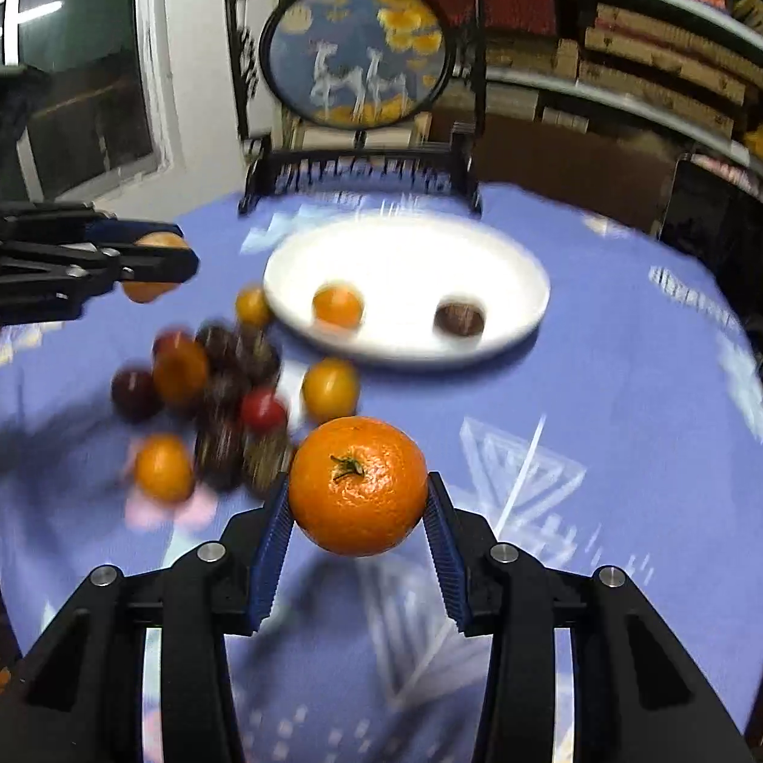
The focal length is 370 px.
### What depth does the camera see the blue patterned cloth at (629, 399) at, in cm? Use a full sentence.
The blue patterned cloth at (629, 399) sits 23.6 centimeters from the camera.

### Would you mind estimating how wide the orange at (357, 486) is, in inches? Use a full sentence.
Side to side, the width of the orange at (357, 486) is about 1.7 inches.

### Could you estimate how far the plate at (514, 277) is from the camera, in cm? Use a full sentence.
The camera sees the plate at (514, 277) at a depth of 33.4 centimeters.

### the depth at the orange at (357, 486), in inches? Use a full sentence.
In this image, the depth of the orange at (357, 486) is roughly 4.0 inches.

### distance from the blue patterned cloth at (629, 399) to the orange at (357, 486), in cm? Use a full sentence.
The Euclidean distance from the blue patterned cloth at (629, 399) to the orange at (357, 486) measures 25.1 centimeters.

